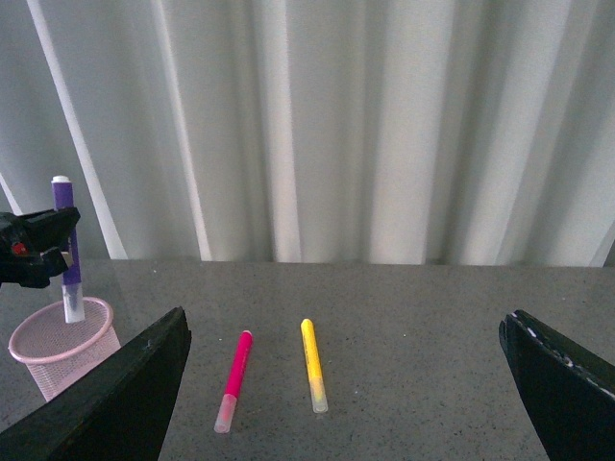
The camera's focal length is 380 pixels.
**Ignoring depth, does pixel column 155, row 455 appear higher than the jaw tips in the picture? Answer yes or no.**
No

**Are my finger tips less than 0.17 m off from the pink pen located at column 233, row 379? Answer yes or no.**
No

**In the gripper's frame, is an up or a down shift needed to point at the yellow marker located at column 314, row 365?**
Down

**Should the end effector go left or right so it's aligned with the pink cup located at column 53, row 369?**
Left

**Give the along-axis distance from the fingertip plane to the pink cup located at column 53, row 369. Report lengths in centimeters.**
Around 15 cm

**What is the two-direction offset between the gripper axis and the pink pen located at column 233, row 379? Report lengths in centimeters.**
9 cm to the left and 28 cm down

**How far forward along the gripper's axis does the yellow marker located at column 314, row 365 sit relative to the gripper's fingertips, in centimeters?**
Around 23 cm

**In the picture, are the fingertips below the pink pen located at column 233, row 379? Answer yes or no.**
No

